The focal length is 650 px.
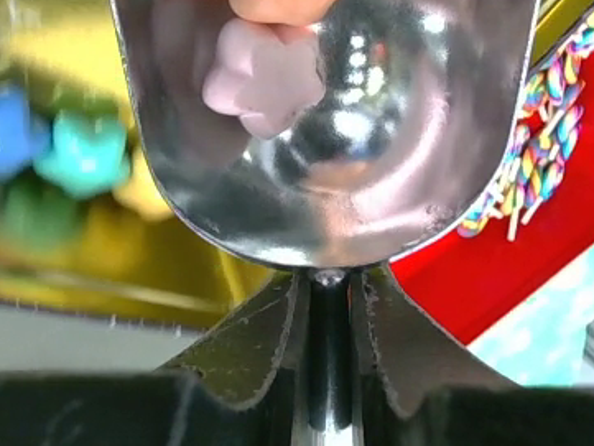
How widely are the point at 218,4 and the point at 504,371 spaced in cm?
46.3

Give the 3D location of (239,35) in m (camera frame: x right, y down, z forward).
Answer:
(-0.009, -0.030, 0.103)

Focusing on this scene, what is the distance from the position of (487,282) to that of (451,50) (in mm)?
293

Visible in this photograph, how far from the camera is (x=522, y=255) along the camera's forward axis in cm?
38.2

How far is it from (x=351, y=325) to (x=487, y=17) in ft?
0.175

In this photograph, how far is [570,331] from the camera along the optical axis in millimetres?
526

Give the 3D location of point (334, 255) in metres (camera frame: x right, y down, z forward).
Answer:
(0.007, 0.006, 0.115)

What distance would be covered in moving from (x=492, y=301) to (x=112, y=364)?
0.676 feet

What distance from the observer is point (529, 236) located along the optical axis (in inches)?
15.27

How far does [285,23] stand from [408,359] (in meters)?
0.057

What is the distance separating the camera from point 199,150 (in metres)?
0.109

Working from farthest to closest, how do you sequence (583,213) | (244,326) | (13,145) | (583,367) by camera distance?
(583,367) → (583,213) → (13,145) → (244,326)

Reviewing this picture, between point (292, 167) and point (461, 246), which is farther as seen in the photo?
point (461, 246)

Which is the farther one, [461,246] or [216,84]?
[461,246]

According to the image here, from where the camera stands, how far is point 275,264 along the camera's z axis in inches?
4.53

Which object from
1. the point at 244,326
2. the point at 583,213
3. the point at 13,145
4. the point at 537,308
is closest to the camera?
the point at 244,326

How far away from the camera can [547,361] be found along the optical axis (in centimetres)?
53.7

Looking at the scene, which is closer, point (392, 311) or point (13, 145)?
point (392, 311)

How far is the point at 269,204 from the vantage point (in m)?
0.114

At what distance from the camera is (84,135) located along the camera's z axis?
0.664ft

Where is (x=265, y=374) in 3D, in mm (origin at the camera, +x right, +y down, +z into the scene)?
(-3, 18, 77)

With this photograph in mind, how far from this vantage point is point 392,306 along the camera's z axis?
3.99 inches
